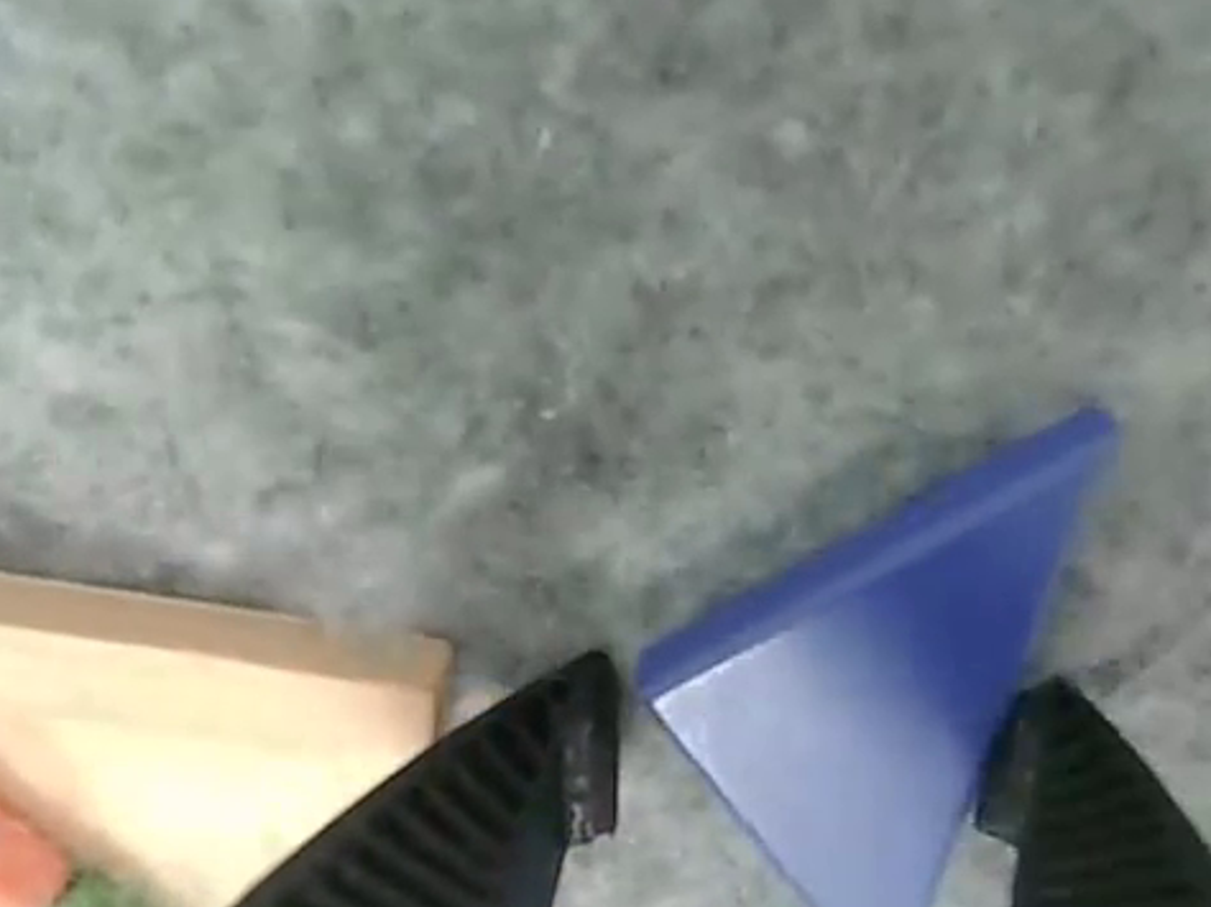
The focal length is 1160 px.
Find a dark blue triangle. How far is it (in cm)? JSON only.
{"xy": [836, 696], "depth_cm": 10.6}
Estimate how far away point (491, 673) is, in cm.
11.7
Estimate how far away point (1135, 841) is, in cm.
9.6
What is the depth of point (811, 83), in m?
0.091
